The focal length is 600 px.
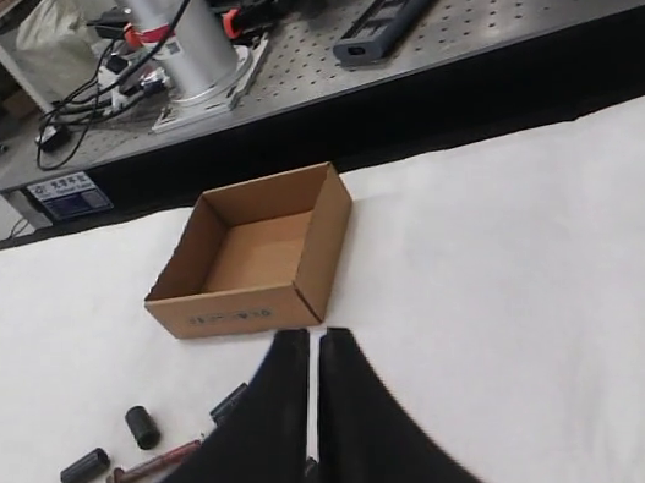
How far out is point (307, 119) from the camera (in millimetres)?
653

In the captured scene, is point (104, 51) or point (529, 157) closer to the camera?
point (529, 157)

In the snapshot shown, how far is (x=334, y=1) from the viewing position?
2.709ft

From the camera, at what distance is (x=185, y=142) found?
2.395 ft

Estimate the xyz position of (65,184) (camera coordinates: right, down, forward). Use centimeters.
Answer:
(-37.5, -8.4, 86.2)

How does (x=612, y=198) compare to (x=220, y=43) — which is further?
(x=220, y=43)

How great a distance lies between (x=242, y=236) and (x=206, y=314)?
0.137 m

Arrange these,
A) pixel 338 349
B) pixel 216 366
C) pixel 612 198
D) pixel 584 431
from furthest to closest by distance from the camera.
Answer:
pixel 216 366 > pixel 612 198 > pixel 584 431 > pixel 338 349

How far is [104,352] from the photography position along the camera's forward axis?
59.3 centimetres

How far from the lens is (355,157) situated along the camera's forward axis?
65.8cm

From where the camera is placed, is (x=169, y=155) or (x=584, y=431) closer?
(x=584, y=431)

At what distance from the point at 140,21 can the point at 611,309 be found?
0.608 metres

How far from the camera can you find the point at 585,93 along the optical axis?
54.7 centimetres

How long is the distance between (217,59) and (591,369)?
57.6cm

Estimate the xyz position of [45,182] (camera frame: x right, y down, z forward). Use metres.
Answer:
(-0.408, -0.087, 0.871)

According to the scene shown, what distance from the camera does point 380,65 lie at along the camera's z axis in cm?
62.3

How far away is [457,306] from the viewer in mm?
435

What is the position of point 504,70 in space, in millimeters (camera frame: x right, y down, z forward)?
(170, -160, 553)

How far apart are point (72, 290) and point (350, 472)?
68.8cm

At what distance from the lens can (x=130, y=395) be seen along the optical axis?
0.530 metres

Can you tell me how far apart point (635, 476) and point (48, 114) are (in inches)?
38.32

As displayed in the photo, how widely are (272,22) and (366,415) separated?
34.05 inches

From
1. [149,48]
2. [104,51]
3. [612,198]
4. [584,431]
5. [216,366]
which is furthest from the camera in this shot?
[104,51]
